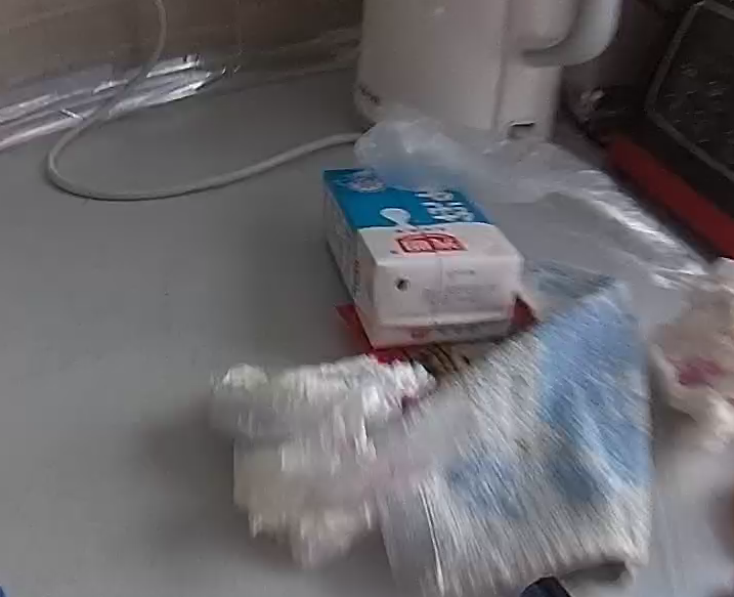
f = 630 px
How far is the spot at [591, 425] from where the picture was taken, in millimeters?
I'd estimate 224 millimeters.

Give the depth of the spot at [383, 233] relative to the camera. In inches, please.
I'd estimate 10.3 inches.

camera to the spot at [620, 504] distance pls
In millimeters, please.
The camera is 201 millimeters from the spot at [620, 504].

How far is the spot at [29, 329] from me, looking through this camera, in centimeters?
I'd estimate 27.2 centimeters.

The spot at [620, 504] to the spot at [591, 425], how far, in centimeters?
Looks like 3.3 centimeters.

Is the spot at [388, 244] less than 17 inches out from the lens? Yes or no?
yes

